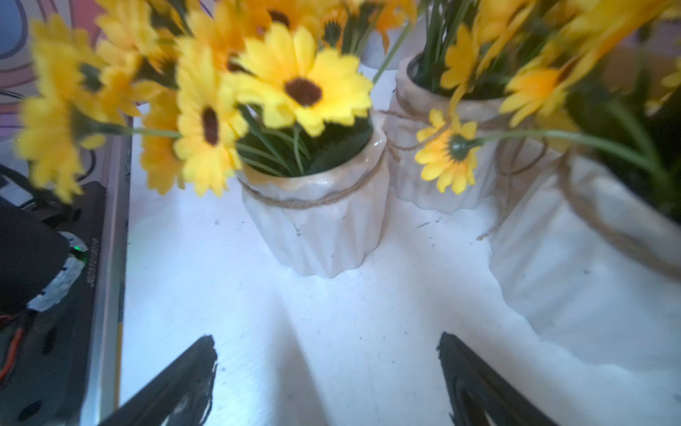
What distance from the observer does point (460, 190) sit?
112mm

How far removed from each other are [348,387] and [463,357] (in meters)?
0.071

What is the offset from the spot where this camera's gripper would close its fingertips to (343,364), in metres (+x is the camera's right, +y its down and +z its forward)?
(0.007, 0.027, 0.036)

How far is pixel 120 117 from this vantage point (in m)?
0.082

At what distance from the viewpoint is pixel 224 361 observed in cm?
13.9

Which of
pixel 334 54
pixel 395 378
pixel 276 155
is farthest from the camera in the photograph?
pixel 395 378

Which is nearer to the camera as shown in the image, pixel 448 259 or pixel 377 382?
pixel 377 382

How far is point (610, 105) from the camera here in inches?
2.94

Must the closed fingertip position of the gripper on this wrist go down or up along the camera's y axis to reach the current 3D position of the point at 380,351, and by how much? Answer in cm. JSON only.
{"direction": "down", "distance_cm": 2.1}

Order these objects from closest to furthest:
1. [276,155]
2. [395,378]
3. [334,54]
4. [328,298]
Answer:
[334,54]
[276,155]
[395,378]
[328,298]

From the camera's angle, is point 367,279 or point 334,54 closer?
point 334,54

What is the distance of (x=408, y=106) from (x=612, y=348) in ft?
0.487

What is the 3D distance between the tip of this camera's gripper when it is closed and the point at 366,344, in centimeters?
5.0

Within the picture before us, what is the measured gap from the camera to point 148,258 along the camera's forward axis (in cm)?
18.9

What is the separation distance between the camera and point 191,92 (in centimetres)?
7.3

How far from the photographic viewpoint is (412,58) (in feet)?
0.468

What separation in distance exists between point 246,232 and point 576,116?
194mm

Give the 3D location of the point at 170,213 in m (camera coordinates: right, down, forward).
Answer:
(-0.143, 0.001, 0.216)

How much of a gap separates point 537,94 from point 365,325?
12.6 centimetres

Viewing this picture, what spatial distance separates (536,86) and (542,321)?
11.2 centimetres

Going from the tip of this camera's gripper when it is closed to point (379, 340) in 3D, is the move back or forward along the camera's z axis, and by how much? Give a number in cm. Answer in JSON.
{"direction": "forward", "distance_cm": 4.1}

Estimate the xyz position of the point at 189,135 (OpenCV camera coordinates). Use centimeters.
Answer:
(-4.6, -2.4, 7.9)

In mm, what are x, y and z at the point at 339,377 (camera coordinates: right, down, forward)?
(6, 83, 128)

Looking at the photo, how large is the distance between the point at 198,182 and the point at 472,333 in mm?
153

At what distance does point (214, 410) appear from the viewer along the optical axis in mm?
126

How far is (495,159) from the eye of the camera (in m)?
0.142

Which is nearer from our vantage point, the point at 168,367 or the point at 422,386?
the point at 168,367
